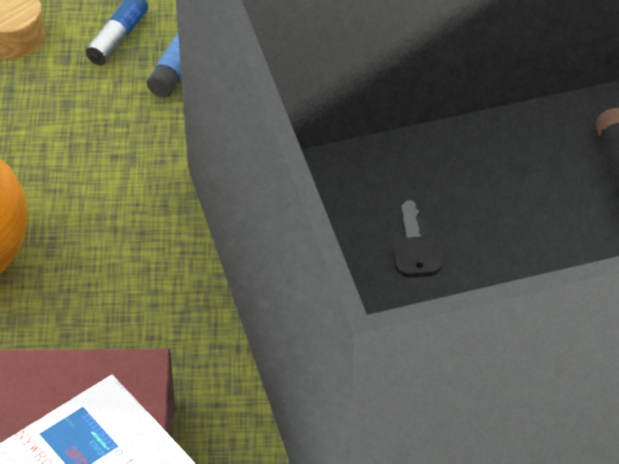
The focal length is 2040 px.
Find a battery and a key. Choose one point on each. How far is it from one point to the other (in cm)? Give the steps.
Battery: pixel (115, 31), depth ~ 117.2 cm
Key: pixel (416, 248), depth ~ 107.3 cm
Gap in the image plane ~ 20.9 cm
Depth gap = 117.2 - 107.3 = 9.9 cm
Total distance = sqrt(gap in the image plane**2 + depth gap**2) = sqrt(20.9**2 + 9.9**2) = 23.1 cm
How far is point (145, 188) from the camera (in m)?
1.110
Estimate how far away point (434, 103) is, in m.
1.129
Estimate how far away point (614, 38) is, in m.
1.131
